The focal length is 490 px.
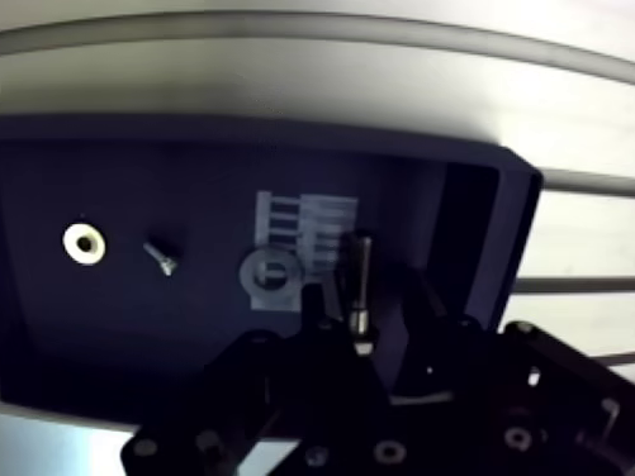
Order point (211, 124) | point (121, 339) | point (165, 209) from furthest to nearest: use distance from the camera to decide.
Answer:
point (121, 339)
point (165, 209)
point (211, 124)

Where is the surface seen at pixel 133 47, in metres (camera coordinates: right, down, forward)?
(-0.062, -0.066, 0.150)

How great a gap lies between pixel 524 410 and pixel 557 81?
130 millimetres

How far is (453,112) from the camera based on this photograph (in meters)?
0.17

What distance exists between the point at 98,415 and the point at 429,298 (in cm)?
14.7

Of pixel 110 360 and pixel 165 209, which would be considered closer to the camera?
pixel 165 209

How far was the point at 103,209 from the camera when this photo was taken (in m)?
0.17

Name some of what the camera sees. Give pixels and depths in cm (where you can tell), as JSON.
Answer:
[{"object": "tray wall", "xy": [489, 241], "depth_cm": 15.9}, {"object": "pale ring washer", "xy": [85, 243]}, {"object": "small screw", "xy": [159, 257], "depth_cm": 17.2}, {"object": "large washer", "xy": [271, 277], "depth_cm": 18.4}, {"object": "white striped label", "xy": [308, 222], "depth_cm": 17.5}]

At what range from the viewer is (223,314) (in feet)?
0.63

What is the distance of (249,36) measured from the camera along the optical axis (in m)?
0.15

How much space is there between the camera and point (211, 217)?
173 millimetres

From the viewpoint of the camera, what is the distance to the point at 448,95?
0.539 ft

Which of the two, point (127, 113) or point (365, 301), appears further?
point (365, 301)

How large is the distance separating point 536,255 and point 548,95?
69 millimetres

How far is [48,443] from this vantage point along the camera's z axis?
21.8 centimetres

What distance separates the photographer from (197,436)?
0.09 meters

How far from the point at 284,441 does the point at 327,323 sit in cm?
11.0

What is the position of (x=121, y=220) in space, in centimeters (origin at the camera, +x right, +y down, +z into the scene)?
(-7.3, -0.7, 17.1)
